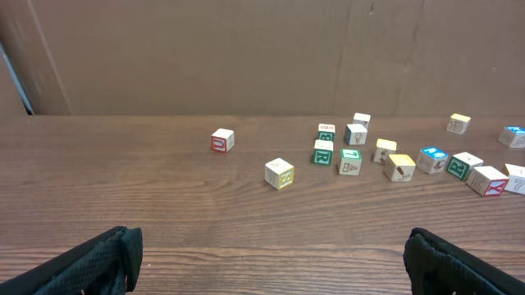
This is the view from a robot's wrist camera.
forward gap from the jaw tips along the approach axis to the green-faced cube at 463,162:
281 mm
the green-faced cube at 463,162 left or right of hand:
right
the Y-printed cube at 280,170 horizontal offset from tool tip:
23 mm to the right
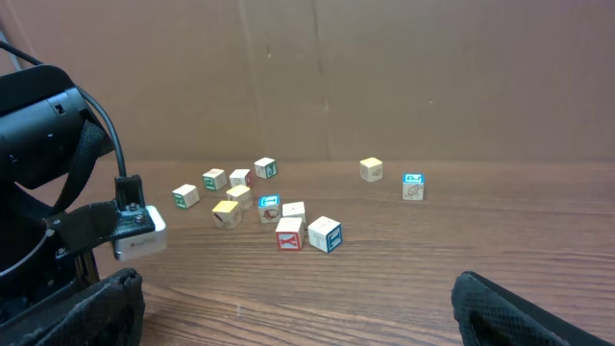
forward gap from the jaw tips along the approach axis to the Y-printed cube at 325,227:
252 mm
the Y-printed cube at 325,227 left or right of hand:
right
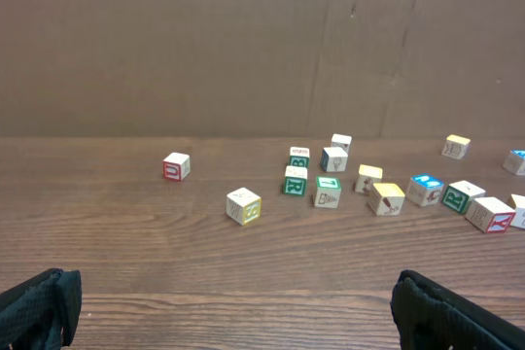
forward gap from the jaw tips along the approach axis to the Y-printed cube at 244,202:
255 mm
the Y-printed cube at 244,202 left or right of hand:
right
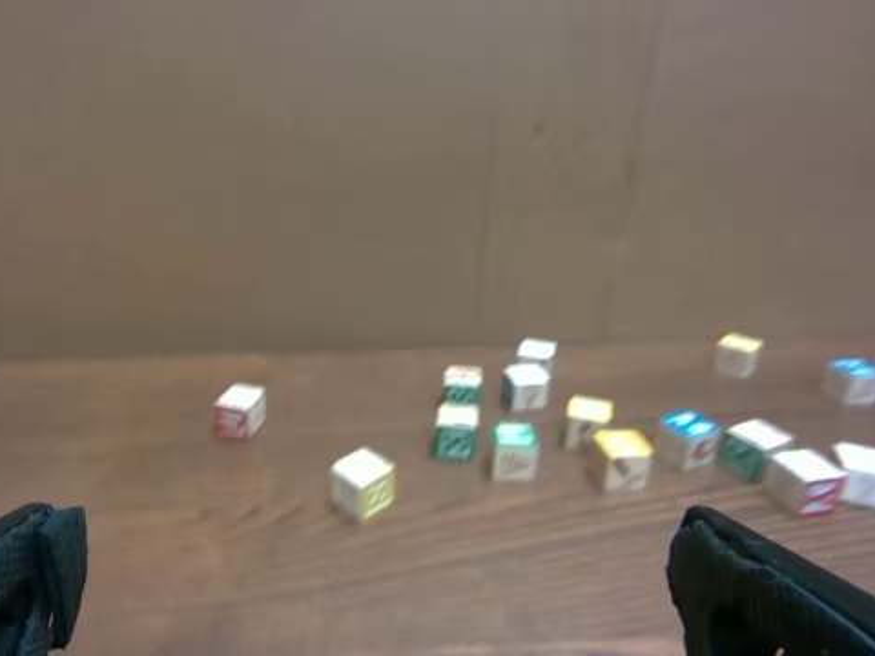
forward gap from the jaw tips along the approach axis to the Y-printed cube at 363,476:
238 mm
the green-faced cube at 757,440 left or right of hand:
right
